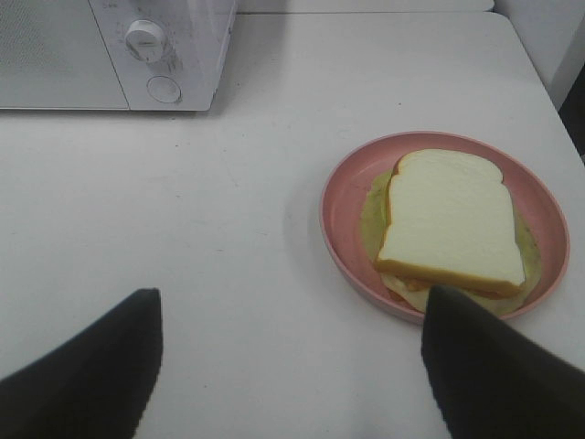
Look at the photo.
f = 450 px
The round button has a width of 3.6 cm.
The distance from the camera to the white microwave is 47.2 cm.
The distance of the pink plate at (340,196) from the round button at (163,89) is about 22.9 cm.
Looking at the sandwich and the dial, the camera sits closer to the sandwich.
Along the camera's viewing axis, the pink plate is 44.2 cm out.
